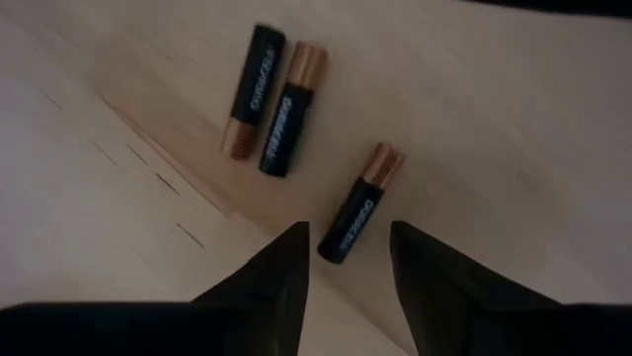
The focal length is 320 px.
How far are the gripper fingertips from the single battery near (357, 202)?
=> 1.5 cm.
